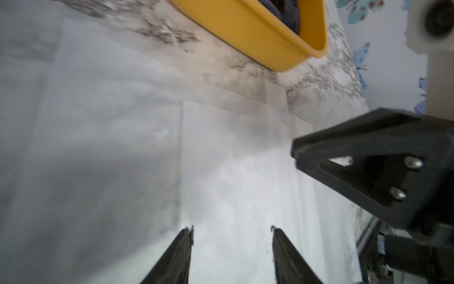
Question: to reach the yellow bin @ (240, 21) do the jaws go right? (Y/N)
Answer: Y

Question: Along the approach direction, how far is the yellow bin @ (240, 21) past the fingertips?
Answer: Around 16.1 centimeters

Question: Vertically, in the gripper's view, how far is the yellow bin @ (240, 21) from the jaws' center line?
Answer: 12.4 centimeters up

